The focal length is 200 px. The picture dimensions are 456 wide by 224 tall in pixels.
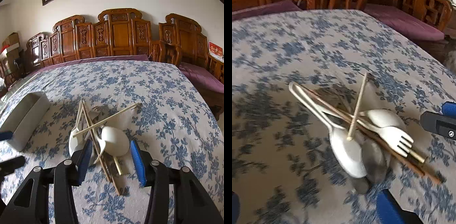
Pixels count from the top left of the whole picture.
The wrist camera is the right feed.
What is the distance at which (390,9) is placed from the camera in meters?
1.239

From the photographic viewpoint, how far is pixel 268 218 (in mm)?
162

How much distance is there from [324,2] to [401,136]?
812 mm

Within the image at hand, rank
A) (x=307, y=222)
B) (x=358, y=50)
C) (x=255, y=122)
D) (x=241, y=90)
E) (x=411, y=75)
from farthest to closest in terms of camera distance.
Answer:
(x=358, y=50)
(x=411, y=75)
(x=241, y=90)
(x=255, y=122)
(x=307, y=222)

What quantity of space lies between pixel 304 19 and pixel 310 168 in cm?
49.5

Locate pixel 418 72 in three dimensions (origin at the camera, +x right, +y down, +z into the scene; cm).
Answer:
(16.4, -8.9, 41.7)

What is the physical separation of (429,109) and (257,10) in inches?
41.14

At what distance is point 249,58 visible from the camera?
1.187 feet

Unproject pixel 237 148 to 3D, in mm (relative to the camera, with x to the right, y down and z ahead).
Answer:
(-125, 42, 212)

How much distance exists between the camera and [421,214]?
0.629 feet

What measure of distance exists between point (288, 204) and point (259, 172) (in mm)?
49

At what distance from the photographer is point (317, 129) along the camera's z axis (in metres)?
0.253

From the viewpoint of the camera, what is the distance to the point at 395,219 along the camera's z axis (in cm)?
8.8

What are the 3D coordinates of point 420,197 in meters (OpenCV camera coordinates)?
(0.092, 0.094, 0.207)

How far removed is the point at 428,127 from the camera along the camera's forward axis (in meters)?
0.177

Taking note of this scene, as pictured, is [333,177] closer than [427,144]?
Yes

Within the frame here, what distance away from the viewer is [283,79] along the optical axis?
1.052ft

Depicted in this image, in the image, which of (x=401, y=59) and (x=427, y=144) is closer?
(x=427, y=144)

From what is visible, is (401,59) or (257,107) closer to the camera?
(257,107)

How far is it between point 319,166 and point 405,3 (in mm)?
1553

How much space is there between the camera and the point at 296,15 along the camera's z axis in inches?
23.33

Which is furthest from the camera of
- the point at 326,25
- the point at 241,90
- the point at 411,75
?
the point at 326,25

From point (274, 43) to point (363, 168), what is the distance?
0.347 m
